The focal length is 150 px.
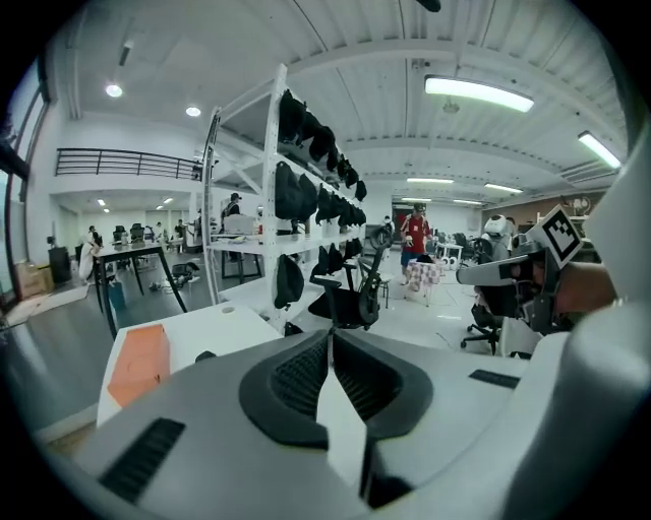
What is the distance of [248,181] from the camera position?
2.056 feet

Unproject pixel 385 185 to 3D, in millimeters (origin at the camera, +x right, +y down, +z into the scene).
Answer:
(1699, -2069, 4128)

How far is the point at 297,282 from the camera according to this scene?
0.708m

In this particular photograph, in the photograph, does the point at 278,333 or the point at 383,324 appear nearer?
the point at 278,333

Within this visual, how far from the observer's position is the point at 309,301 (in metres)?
1.008

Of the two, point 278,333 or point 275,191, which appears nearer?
point 278,333

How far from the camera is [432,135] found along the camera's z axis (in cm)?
187.7

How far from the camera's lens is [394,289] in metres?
2.691

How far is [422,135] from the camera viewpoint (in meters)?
2.083

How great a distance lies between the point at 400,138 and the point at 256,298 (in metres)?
3.366

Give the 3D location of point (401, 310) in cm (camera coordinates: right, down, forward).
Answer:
(106.7, 79.6, 201.4)

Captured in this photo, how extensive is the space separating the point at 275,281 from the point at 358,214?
1491 mm

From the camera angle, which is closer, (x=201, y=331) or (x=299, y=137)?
(x=201, y=331)

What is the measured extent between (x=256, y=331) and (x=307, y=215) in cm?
61.6

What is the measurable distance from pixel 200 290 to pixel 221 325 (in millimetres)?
1903

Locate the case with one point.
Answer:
(206,358)

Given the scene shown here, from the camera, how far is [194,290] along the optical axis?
1.751 m

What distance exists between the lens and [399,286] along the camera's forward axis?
9.193ft

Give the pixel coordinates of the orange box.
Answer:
[138,362]
